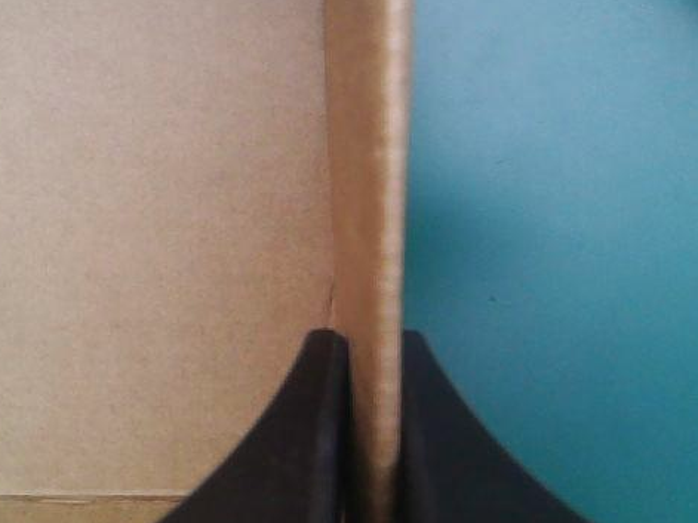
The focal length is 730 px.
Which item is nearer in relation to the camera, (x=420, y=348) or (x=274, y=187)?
(x=420, y=348)

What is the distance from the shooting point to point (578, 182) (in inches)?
7.35

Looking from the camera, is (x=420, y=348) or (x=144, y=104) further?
(x=144, y=104)

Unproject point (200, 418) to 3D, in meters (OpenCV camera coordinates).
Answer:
(-0.037, 0.039, 0.191)

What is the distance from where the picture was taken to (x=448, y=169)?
0.606 feet

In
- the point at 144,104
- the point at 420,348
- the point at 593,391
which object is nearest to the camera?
the point at 420,348

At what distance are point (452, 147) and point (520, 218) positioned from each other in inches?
1.02

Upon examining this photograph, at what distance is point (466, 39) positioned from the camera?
0.581 ft

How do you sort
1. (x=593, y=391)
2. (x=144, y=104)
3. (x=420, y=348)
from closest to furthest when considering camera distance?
(x=420, y=348) < (x=144, y=104) < (x=593, y=391)

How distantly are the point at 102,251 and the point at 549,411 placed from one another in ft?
0.403

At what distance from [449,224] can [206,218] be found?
61mm

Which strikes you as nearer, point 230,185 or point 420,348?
point 420,348

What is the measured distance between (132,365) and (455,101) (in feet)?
0.342

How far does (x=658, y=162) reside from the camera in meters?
0.186

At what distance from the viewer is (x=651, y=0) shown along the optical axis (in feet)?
0.578

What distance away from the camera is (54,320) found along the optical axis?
183 millimetres

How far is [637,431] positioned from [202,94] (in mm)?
145

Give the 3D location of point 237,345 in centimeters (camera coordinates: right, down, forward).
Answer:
(-2.8, 2.1, 18.6)

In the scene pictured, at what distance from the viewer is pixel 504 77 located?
0.180 m

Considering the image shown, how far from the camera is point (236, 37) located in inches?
6.54

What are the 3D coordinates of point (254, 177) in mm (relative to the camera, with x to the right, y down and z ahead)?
(-23, -20, 175)

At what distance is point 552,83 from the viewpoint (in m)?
0.180

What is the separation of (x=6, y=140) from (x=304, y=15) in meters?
0.075
